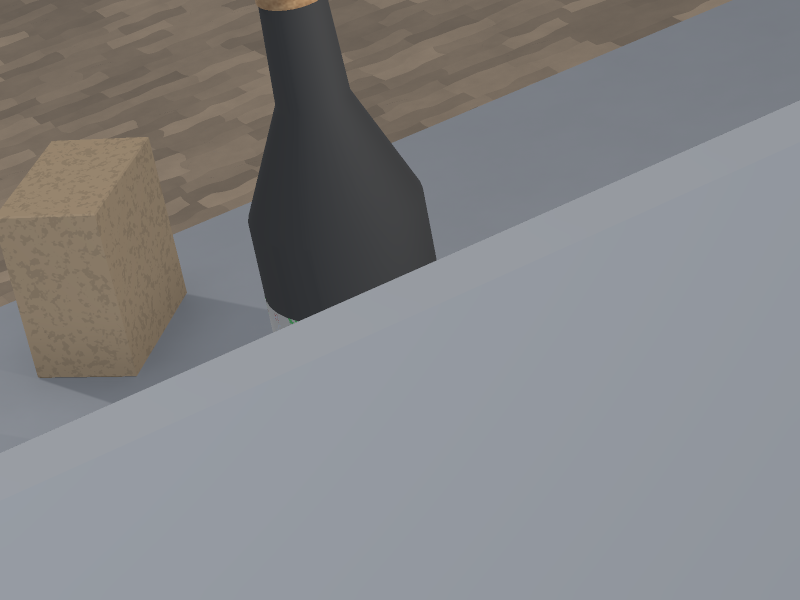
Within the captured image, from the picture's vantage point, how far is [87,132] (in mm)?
3624

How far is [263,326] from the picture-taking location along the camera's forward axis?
4.656 ft

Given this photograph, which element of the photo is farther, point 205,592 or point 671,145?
point 671,145

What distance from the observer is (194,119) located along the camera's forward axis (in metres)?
3.60

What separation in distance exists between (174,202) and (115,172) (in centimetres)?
201.1

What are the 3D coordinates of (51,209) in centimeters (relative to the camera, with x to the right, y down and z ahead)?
(-18.1, -4.7, 136.0)

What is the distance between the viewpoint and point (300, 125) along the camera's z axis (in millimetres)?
1081

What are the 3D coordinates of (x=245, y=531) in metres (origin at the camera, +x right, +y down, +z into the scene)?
(-0.039, 0.058, 0.663)

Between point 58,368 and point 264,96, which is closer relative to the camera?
point 58,368

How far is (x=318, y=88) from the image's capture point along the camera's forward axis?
1075 mm

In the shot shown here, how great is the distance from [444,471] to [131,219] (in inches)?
28.58

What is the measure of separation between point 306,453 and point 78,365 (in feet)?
2.47

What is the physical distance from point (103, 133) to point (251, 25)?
350mm

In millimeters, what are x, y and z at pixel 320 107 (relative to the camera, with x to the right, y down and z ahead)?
(-33, -79, 1078)

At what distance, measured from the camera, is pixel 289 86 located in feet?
3.53

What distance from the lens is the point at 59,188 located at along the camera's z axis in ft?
4.53

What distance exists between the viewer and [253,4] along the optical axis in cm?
391.6

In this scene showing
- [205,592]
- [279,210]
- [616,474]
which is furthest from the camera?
[279,210]

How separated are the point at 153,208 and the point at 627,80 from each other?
0.34 metres

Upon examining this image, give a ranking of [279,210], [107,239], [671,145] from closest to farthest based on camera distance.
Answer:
[279,210] < [107,239] < [671,145]

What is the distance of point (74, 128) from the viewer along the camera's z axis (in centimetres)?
364.3

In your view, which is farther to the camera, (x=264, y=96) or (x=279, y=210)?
(x=264, y=96)

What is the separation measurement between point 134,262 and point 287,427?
74.8 cm
